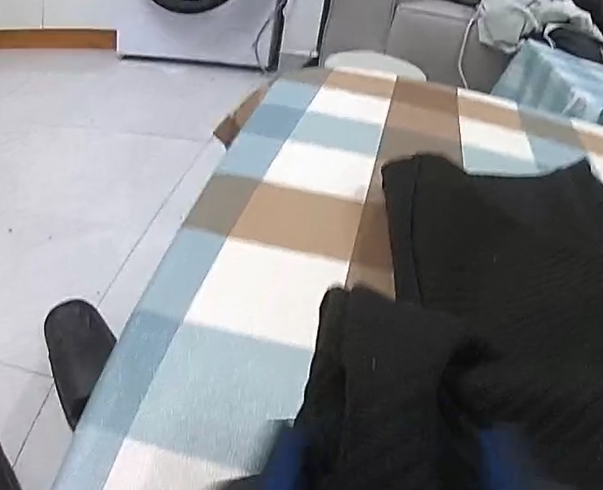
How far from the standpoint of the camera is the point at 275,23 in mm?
2255

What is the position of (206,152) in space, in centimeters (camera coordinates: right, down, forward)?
(-30.9, -29.9, 171.1)

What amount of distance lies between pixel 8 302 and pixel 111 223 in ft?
1.186

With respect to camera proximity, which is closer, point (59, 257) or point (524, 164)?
point (524, 164)

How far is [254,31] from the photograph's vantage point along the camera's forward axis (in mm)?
2281

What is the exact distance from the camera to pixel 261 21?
7.389ft

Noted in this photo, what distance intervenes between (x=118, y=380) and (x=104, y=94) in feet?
6.798

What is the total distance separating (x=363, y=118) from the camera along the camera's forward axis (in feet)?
1.709

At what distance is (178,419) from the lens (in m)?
0.228

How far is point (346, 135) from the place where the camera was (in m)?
0.483

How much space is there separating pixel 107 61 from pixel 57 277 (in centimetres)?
159.5

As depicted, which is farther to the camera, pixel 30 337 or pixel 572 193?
pixel 30 337

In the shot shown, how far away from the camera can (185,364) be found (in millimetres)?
254

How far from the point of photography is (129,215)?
1.387 meters

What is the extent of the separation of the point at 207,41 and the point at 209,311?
7.613 feet

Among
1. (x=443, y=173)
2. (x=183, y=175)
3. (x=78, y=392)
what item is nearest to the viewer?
(x=443, y=173)

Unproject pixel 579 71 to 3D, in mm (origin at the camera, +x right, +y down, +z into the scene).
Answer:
(754, -508, 1320)

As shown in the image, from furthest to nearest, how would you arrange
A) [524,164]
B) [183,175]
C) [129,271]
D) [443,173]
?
[183,175] → [129,271] → [524,164] → [443,173]

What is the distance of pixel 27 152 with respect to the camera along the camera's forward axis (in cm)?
163.3

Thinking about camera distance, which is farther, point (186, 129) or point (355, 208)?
point (186, 129)

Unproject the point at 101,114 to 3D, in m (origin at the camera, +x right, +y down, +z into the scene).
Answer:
(-0.757, -0.493, 1.896)

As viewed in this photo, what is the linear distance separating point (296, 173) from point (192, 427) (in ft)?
0.781

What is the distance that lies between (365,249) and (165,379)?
15.6 cm
